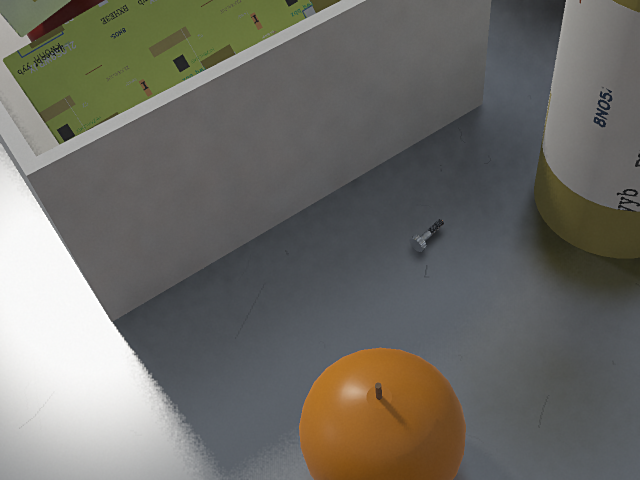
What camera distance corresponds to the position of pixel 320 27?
1.275 feet

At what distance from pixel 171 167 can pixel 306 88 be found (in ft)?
0.258

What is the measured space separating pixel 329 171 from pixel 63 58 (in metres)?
0.155

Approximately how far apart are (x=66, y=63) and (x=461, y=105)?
23.3 cm

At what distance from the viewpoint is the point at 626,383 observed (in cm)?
39.2

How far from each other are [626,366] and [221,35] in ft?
0.857

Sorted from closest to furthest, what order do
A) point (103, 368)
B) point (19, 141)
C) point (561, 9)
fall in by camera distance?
point (19, 141) → point (103, 368) → point (561, 9)

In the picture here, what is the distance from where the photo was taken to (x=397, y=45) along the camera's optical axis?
1.409ft

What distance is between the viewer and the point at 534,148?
19.16 inches

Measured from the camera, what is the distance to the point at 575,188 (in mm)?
411

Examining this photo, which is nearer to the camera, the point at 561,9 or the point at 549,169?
the point at 549,169

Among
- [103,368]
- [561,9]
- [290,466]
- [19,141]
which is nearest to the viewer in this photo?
[19,141]

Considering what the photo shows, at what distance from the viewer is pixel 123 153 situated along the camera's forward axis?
369 mm

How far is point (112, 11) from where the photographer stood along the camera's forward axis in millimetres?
403

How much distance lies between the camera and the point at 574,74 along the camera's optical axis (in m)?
0.368

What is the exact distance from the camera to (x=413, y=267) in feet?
1.457

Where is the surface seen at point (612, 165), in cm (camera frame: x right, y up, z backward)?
(13.7, 3.5, -38.4)

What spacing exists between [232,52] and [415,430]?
218mm

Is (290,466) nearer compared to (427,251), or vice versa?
(290,466)

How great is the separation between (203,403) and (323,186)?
0.143 m

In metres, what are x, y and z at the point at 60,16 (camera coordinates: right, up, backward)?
(-0.164, 0.141, -0.517)

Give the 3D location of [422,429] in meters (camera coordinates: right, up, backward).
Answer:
(0.041, -0.075, -0.324)
